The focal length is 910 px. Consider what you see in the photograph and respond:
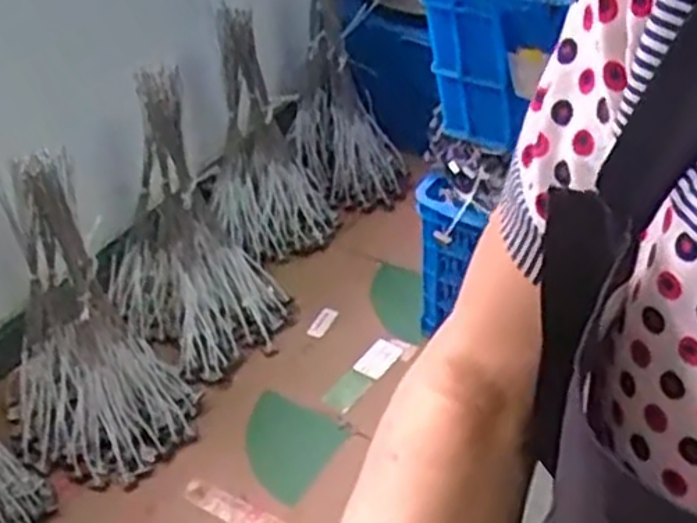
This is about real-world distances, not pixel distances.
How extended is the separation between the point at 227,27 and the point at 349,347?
2.236 feet

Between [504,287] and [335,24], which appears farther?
[335,24]

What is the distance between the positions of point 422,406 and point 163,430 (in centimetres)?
138.6

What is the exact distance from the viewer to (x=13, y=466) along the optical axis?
5.263 ft

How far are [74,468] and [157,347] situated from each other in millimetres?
324

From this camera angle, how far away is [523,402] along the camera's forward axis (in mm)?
401

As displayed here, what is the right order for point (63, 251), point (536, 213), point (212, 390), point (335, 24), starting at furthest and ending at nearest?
point (335, 24)
point (212, 390)
point (63, 251)
point (536, 213)

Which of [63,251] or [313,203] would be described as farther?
[313,203]

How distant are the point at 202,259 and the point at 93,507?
52.7 cm

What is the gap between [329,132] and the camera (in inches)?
84.53

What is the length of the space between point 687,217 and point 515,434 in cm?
16.2

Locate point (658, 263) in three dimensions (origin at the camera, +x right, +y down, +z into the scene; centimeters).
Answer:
(9.6, 0.1, 28.3)

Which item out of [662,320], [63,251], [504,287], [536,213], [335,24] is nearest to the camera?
[662,320]

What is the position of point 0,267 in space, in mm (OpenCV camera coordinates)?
(-604, 11, 1565)

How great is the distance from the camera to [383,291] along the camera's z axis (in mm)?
1770

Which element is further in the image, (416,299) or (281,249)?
(281,249)

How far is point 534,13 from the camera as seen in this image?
3.986ft

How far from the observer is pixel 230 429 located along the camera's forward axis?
1.69 m

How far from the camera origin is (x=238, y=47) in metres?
1.71

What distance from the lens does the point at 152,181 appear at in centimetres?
173.1

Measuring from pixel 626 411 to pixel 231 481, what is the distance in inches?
53.10

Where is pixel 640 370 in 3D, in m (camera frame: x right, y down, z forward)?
(0.096, 0.036, 0.299)

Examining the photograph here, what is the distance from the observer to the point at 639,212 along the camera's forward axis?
0.28 meters
